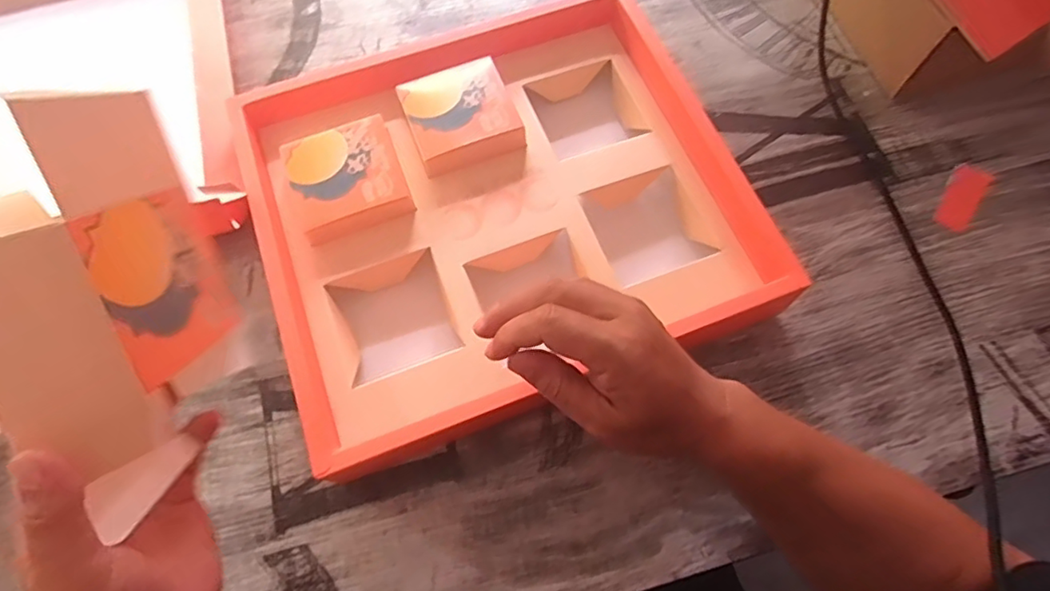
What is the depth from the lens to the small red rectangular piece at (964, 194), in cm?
50.0
